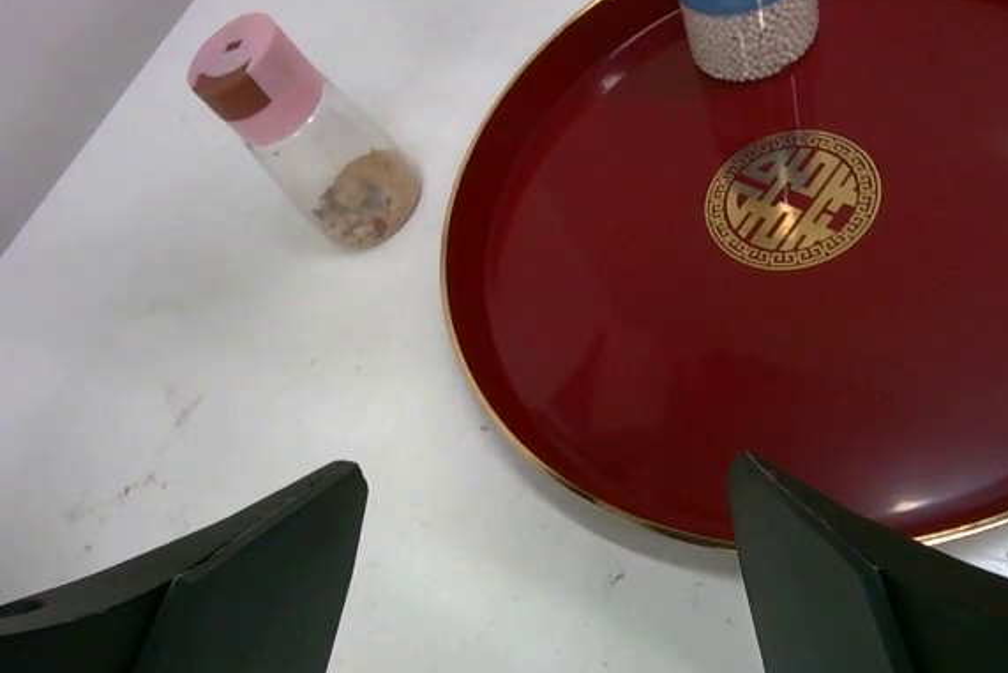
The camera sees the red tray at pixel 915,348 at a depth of 244 millimeters.
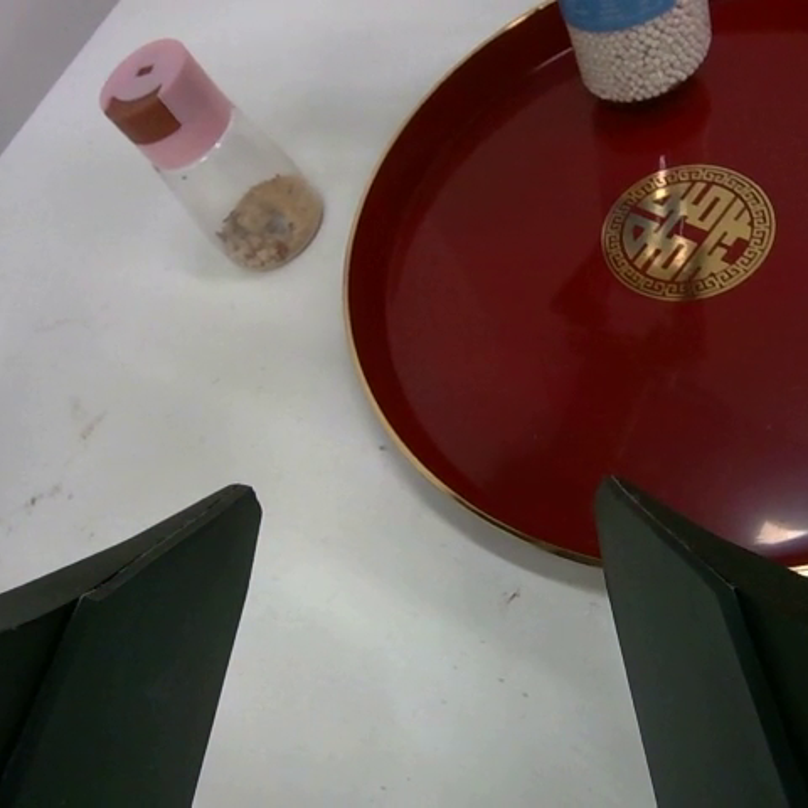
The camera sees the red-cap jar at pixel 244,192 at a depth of 327 millimeters.
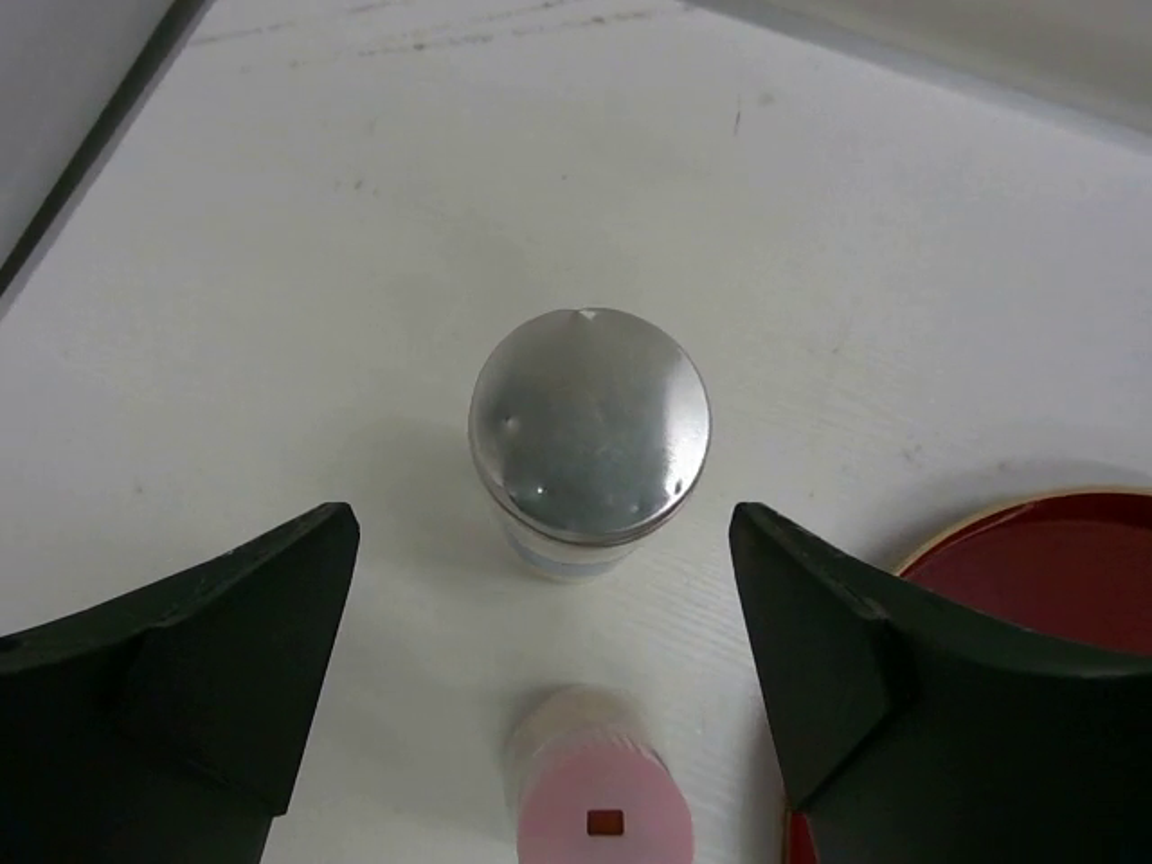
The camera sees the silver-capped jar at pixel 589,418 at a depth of 166 millimeters.
